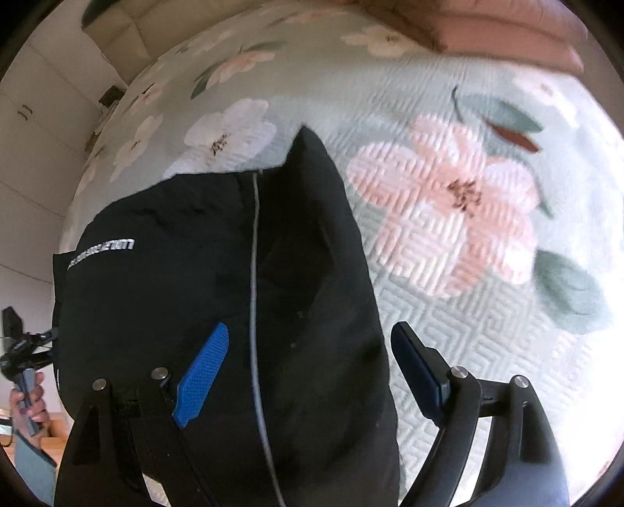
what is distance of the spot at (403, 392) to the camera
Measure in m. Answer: approx. 0.164 m
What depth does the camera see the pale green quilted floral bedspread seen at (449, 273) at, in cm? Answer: approx. 17.9 cm
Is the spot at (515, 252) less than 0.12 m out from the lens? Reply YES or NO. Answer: NO
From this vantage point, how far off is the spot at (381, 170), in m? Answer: approx. 0.220 m
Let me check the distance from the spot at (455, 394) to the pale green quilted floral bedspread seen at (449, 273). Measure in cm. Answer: approx. 14.1 cm
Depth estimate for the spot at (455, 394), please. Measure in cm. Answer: approx. 6.0 cm
